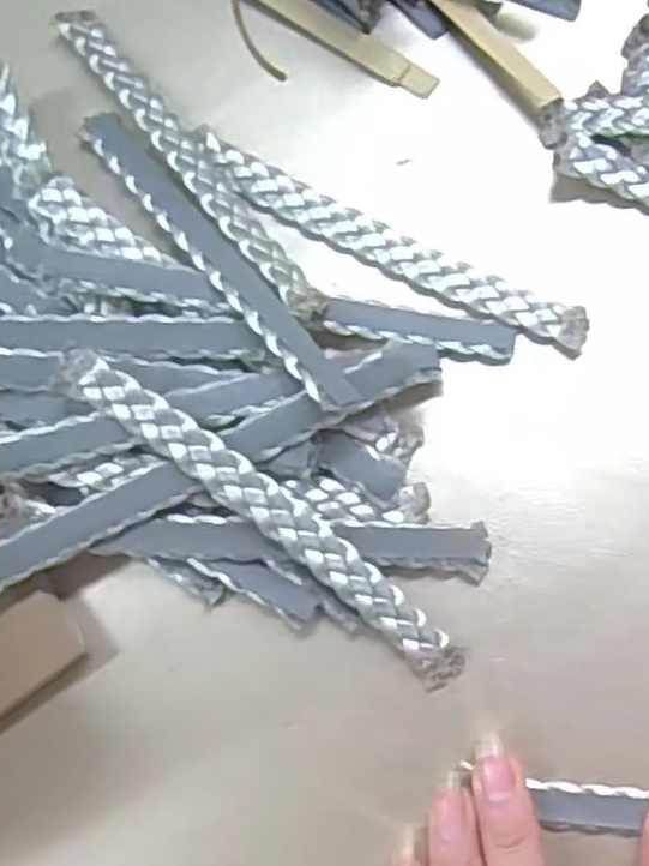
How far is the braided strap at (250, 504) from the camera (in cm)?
24.8
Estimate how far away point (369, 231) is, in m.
0.27
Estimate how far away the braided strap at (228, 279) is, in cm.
26.2
